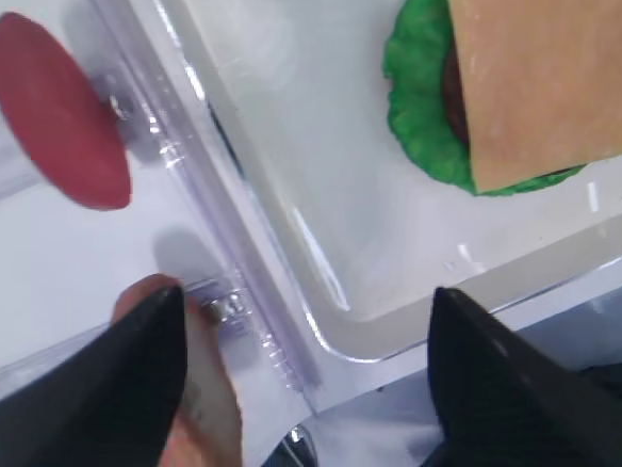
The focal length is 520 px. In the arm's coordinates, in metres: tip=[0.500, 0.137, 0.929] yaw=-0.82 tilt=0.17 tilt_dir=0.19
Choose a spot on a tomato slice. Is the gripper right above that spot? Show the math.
Tomato slice: pixel (56, 110)
Going straight down, the gripper lands at: (276, 177)
Offset right in the picture ≈ -0.078 m
Offset up in the picture ≈ 0.039 m
Picture right, in the arm's axes = (cos(yaw), sin(yaw)) = (cos(-0.82), sin(-0.82)) = (0.682, -0.731)
Picture up, in the arm's axes = (-sin(yaw), cos(yaw)) = (0.731, 0.682)
Move = offset right × picture right + offset up × picture up = -0.078 × (0.682, -0.731) + 0.039 × (0.731, 0.682) = (-0.025, 0.084) m
New position = tip + move = (0.500, 0.137) + (-0.025, 0.084) = (0.475, 0.221) m
Distance to move = √((-0.025)² + 0.084²) = 0.088 m
Lined up (within 0.02 m)? 0.088 ≥ 0.02, so no
